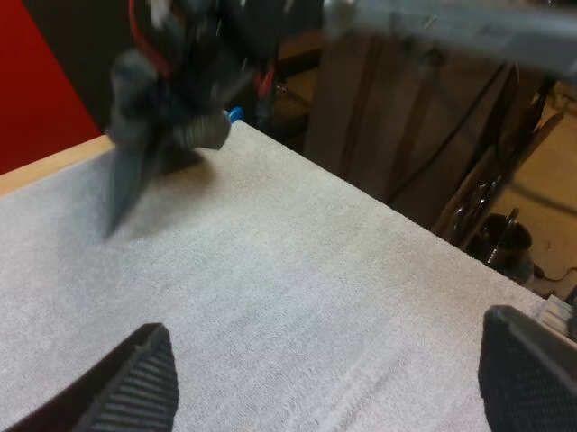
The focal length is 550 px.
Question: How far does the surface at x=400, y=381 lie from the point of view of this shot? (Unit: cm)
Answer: About 52.5 centimeters from the camera.

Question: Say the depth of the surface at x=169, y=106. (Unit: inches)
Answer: Approximately 20.0 inches.

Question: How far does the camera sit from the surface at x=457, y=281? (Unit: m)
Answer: Looks like 0.652 meters.

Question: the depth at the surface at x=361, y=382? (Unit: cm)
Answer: It's about 51.6 centimeters away.

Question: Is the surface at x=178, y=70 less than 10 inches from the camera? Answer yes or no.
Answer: no

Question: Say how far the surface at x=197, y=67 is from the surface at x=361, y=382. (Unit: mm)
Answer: 319 millimeters or so.

